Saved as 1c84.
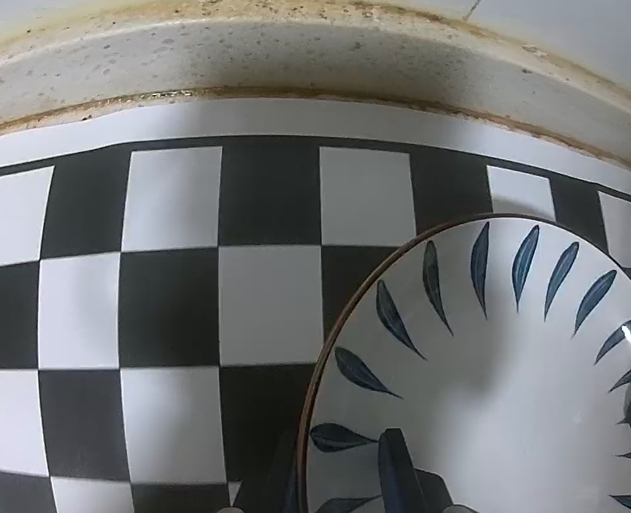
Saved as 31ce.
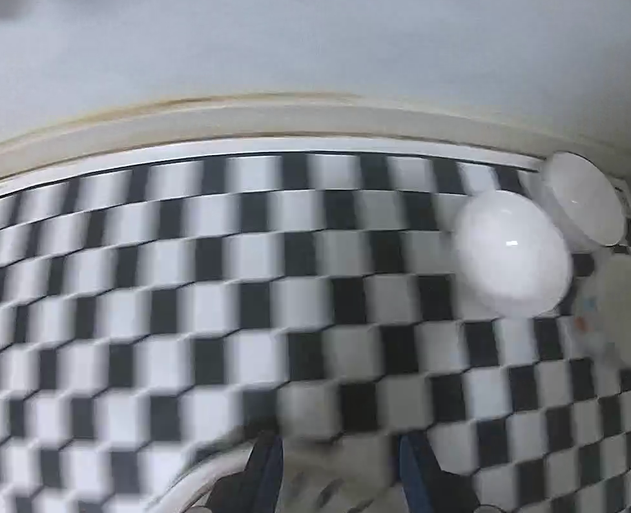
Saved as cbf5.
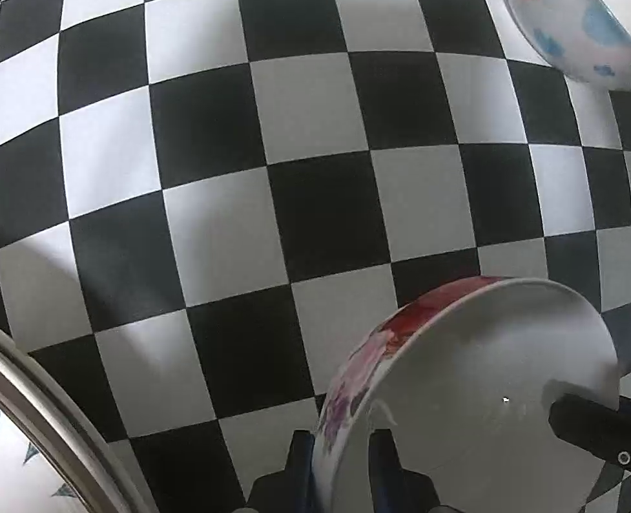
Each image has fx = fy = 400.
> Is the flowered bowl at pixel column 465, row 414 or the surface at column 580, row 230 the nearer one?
flowered bowl at pixel column 465, row 414
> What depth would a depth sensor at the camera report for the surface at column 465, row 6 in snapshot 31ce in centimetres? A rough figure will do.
30
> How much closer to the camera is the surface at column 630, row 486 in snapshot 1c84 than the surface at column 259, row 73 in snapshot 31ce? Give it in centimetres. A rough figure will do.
24
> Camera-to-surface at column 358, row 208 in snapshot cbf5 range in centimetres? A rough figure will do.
16
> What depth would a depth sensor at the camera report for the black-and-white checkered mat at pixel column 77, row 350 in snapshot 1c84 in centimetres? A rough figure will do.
13
